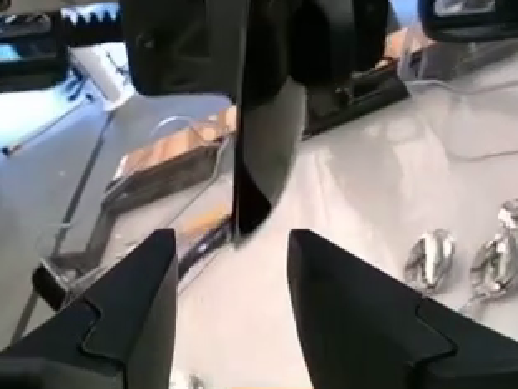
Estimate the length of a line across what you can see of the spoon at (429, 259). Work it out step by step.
Real size ≈ 3.0 cm
Endpoints: (413, 251), (448, 269)
Size in pixels = √((448 - 413)² + (269 - 251)²) = 39 px
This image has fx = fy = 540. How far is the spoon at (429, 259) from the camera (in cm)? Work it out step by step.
Depth = focal length × real size / size in pixels = 540 × 3.0 / 39 = 41.5 cm
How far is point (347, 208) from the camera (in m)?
0.560
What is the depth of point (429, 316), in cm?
6.8
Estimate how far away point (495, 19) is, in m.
0.161
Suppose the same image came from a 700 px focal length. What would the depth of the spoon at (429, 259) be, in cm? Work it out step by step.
Depth = focal length × real size / size in pixels = 700 × 3.0 / 39 = 53.8 cm
